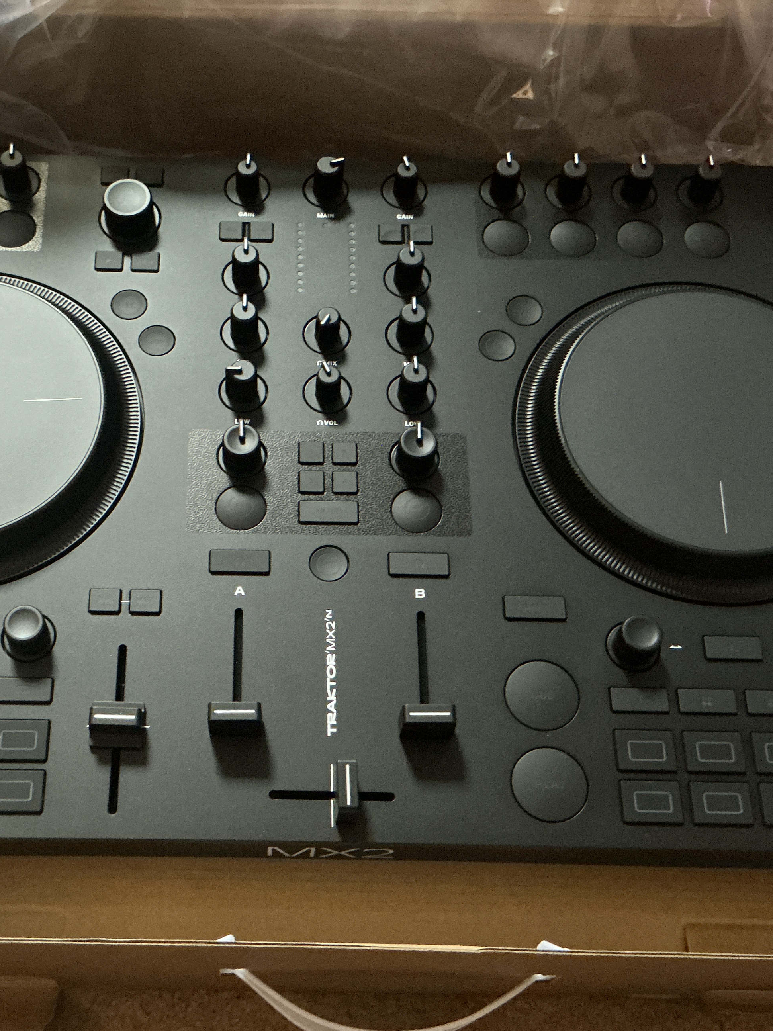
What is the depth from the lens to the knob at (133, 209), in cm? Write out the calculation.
Edge pixels: (126, 178), (126, 247)
Physical size across the view ~ 2.9 cm
Size in the image = 247 - 178 = 69 px
Focal length ~ 1300 px
Distance from the camera = focal length * physical size / size in the image = 1300 * 2.9 / 69 = 54.6 cm
